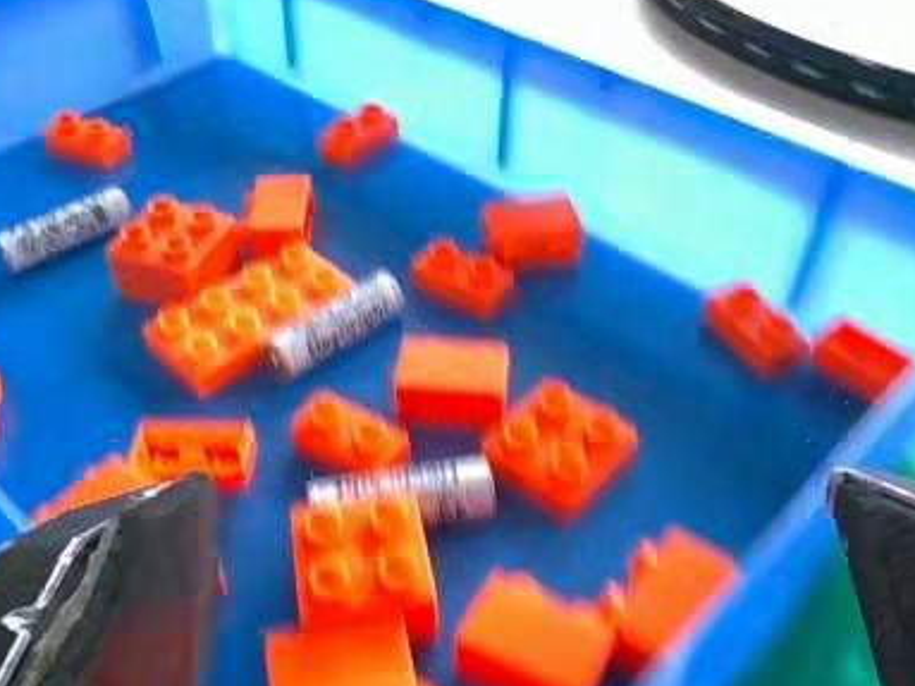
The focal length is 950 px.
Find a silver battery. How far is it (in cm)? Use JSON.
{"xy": [96, 213], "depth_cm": 30.9}
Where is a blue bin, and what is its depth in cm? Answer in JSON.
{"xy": [218, 39], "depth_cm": 39.5}
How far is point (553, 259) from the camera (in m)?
0.294
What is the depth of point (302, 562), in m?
0.207
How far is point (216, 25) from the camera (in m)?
0.391
